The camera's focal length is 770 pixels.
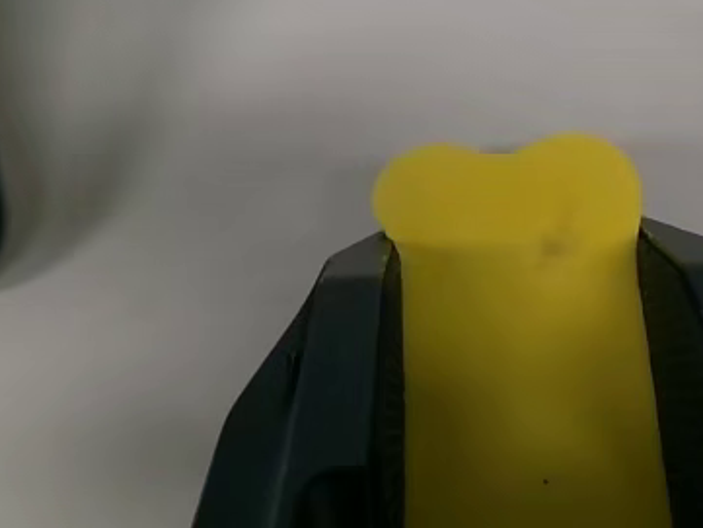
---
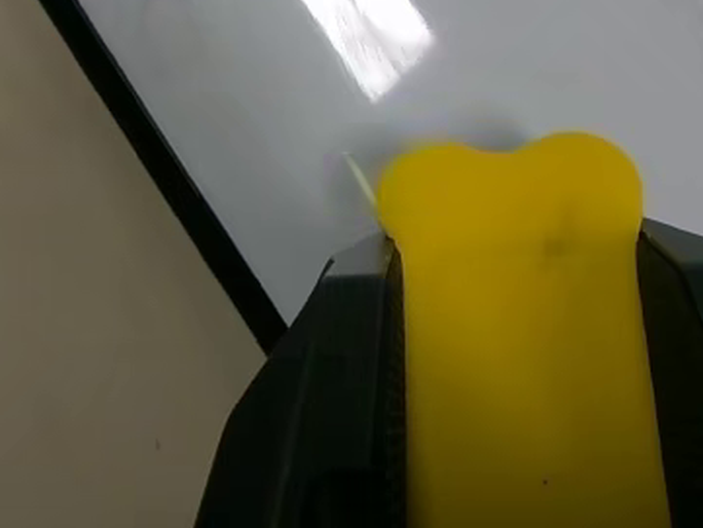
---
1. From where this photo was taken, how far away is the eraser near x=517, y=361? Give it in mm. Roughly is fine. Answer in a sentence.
The eraser near x=517, y=361 sits 83 mm from the camera.
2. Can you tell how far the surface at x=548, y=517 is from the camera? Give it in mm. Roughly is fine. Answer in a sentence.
The surface at x=548, y=517 appears at a camera distance of 77 mm.
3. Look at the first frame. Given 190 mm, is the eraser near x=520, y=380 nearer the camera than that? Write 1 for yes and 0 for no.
1
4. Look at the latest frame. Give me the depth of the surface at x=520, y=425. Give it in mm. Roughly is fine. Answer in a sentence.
Measured from the camera, the surface at x=520, y=425 is 80 mm away.
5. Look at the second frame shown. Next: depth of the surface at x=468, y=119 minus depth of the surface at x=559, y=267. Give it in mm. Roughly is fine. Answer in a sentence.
The distance from the camera to the surface at x=468, y=119 exceeds that to the surface at x=559, y=267 by 31 mm.
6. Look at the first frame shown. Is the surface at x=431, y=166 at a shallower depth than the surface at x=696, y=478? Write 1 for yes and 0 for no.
0
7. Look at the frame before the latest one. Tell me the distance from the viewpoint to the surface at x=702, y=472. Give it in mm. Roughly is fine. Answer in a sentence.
Seen from the camera, the surface at x=702, y=472 lies at a depth of 69 mm.
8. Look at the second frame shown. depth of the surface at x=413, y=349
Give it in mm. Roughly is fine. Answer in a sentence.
The distance between the lens and the surface at x=413, y=349 is 85 mm.
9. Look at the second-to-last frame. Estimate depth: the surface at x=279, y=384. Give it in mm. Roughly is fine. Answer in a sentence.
The camera is separated from the surface at x=279, y=384 by 71 mm.
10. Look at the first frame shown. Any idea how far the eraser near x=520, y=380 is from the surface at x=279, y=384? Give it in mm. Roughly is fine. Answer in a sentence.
The distance separating the eraser near x=520, y=380 and the surface at x=279, y=384 is roughly 29 mm.
